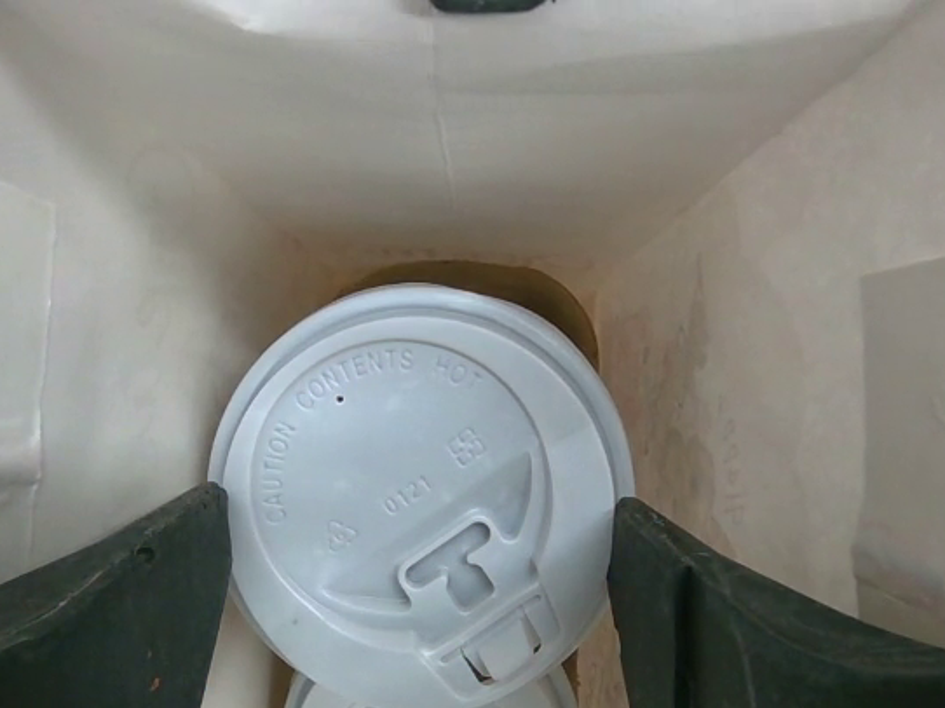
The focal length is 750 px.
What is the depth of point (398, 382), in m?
0.139
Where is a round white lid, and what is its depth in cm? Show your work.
Pixel: (421, 471)
Edge pixels: (366, 703), (465, 294)
Apparent span = sqrt((465 - 366)^2 + (703 - 294)^2) = 421 px
Actual span ≈ 7.9 cm
Depth = focal length * actual span / apparent span = 750 * 7.9 / 421 = 14.1 cm
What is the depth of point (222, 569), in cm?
14.0
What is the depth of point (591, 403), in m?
0.137
